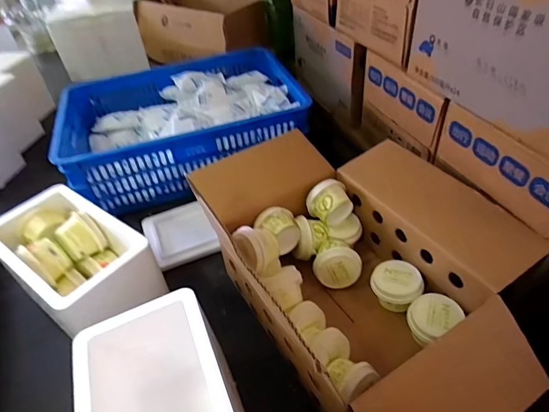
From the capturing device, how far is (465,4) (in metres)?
0.603

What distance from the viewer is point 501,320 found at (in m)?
0.547

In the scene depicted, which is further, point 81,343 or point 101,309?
point 101,309

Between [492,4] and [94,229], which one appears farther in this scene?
[94,229]

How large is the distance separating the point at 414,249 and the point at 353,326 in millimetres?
173

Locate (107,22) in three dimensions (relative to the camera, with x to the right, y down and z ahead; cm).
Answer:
(-61.4, -67.3, 143.5)

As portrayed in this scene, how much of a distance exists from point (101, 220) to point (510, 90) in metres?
0.692

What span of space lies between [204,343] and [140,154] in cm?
54.5

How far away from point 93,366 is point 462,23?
73.6 cm

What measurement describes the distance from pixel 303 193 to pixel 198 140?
0.985ft

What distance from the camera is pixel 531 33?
529 mm

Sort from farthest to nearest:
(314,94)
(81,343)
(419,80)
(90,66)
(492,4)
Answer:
(90,66) > (314,94) > (419,80) > (492,4) > (81,343)

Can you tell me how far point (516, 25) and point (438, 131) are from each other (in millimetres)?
236

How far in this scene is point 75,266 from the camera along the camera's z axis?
0.712 m

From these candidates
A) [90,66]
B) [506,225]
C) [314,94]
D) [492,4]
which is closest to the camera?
[492,4]

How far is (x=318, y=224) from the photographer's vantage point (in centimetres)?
76.4

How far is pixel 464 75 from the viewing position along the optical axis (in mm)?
652

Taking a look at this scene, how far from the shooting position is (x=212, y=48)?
125.2cm

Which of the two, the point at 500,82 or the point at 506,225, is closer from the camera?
the point at 500,82

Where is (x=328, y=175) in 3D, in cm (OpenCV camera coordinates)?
(10.6, -6.0, 77.2)

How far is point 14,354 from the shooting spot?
27.36 inches

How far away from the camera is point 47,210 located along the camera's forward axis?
2.407 ft

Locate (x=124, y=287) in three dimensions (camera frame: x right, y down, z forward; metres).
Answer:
(-0.231, 0.125, 0.601)
